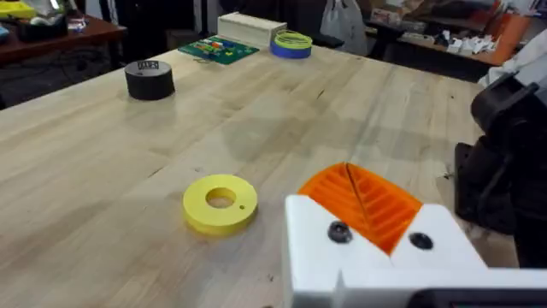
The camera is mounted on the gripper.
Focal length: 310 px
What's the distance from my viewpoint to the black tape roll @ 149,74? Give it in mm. About 572mm.
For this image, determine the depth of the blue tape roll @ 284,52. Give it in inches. Somewhere near 33.2in.
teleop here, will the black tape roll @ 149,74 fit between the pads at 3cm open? no
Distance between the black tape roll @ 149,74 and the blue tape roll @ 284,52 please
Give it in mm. About 398mm.
